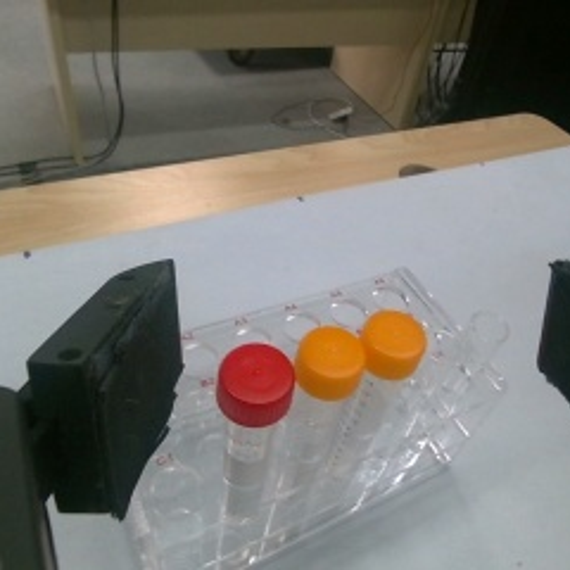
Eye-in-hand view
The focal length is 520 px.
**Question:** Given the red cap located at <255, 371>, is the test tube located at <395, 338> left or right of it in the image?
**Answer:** Right.

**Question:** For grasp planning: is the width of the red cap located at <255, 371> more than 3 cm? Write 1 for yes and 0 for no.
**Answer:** 0

